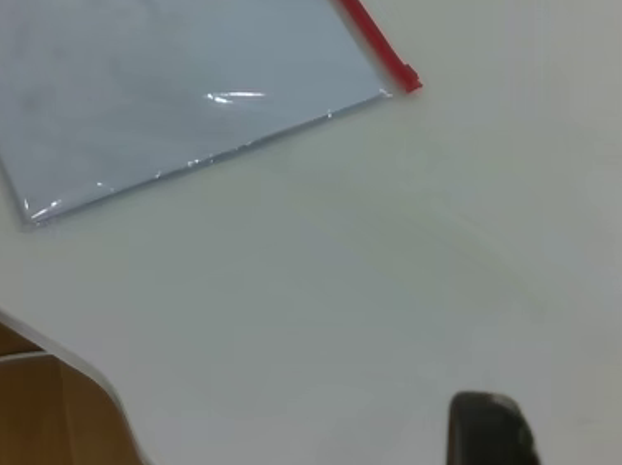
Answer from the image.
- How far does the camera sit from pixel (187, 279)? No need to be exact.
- 51 cm.
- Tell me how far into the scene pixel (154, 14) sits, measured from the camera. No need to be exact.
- 58 cm.
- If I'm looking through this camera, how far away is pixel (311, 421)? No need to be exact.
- 48 cm.
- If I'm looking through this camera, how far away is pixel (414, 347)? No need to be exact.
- 50 cm.
